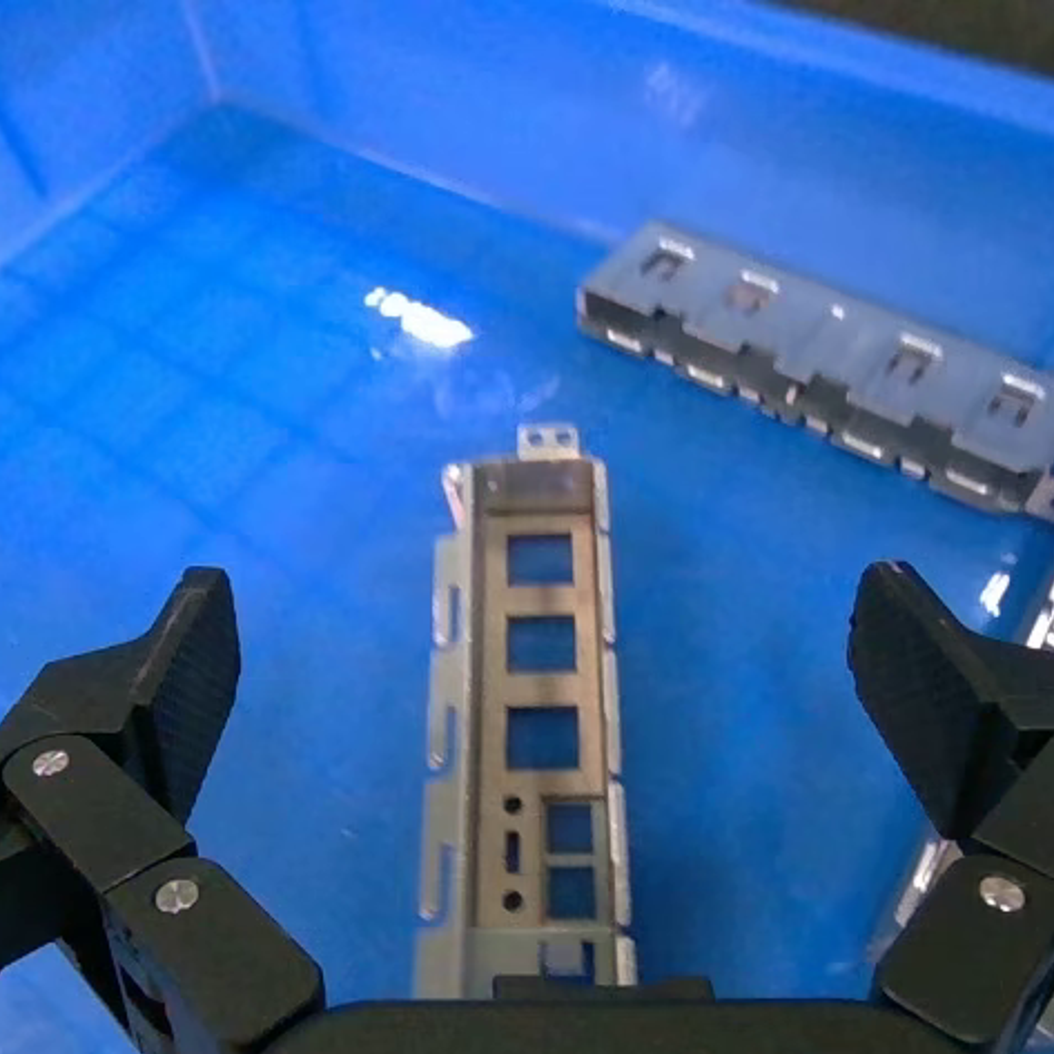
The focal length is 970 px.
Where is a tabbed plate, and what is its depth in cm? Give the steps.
Position in the image: (832, 368)
Edge pixels: (813, 432), (867, 299)
Apparent size = √((867 − 813)² + (432 − 299)²) = 144 px
Physical size ≈ 3.0 cm
Distance from the camera = focal length × physical size / apparent size = 970 × 3.0 / 144 = 20.2 cm
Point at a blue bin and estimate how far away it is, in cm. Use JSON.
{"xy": [876, 114], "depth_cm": 18.9}
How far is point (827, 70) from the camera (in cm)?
18.9
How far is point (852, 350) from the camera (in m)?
0.20
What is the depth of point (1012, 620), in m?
0.19
